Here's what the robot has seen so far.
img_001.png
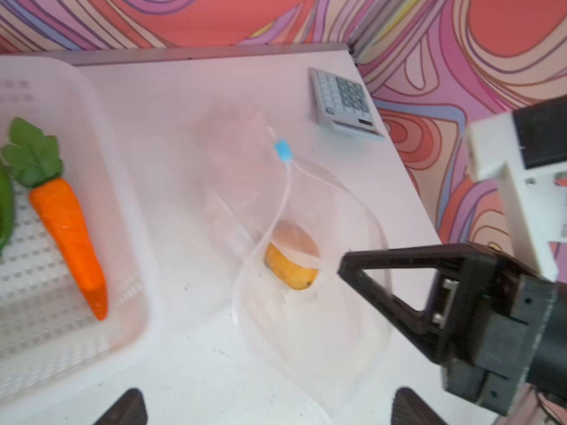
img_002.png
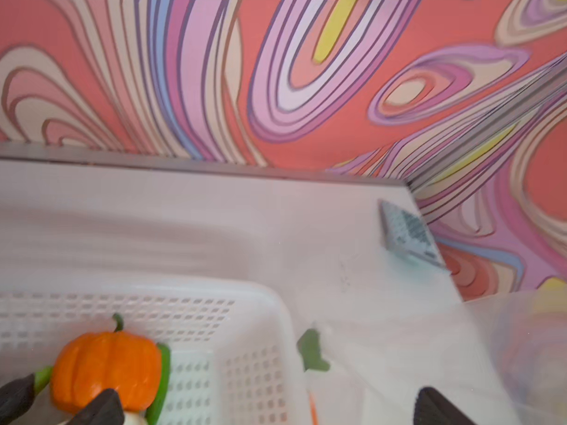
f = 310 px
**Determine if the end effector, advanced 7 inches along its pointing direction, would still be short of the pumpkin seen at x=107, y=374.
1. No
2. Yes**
1

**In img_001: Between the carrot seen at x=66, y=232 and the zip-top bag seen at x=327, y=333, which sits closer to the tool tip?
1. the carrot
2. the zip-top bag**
1

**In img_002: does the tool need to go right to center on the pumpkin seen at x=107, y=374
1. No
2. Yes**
1

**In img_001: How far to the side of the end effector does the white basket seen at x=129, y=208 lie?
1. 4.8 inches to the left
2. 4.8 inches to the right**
1

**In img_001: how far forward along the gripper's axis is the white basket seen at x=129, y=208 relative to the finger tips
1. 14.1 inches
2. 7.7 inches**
2

